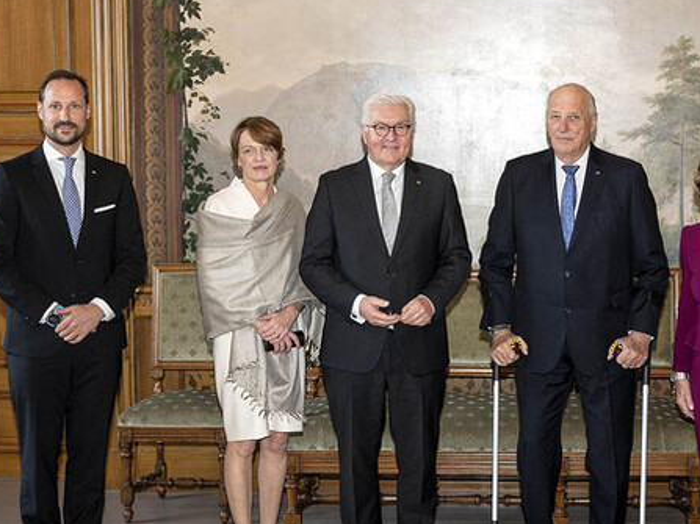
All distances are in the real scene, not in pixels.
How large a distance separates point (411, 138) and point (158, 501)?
2.36 metres

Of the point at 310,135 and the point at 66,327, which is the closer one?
the point at 66,327

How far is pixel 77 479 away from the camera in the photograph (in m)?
3.74

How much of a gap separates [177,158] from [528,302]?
216 cm

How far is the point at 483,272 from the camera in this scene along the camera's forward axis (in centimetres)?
378

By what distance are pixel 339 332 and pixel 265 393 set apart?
0.32m

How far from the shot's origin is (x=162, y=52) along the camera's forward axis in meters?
5.21

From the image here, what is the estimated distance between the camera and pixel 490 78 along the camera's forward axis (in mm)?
5044

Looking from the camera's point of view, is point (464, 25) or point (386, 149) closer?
point (386, 149)

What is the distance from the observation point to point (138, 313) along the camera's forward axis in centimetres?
529

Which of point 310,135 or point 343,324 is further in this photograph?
point 310,135

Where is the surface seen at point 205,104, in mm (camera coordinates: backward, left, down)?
(-5179, 662, -734)

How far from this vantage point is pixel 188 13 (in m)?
5.15

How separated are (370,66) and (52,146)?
1832mm

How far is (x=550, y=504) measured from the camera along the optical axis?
375cm

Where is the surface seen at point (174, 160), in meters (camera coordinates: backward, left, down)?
(-5.22, 0.81, -0.48)

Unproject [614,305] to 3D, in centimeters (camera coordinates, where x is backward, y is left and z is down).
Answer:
(-361, -88, 15)

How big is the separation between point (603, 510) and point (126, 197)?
1.93m

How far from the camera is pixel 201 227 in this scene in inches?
148

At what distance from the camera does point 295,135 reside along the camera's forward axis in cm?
511

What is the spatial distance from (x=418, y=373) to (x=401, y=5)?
2092 mm
